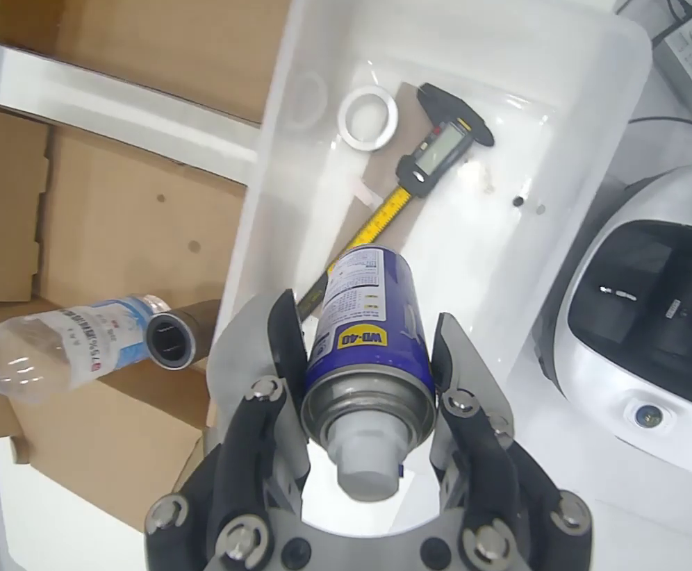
the bin seen at <595, 167> distance to camera	17.1cm
the caliper seen at <442, 139> depth value	26.3cm
the bin seen at <595, 167>–the caliper seen at <442, 139> distance	11.9cm
point <631, 499> compared to point <542, 565>, nearer	point <542, 565>
real distance point <542, 565> to point <415, 21>	32.0cm
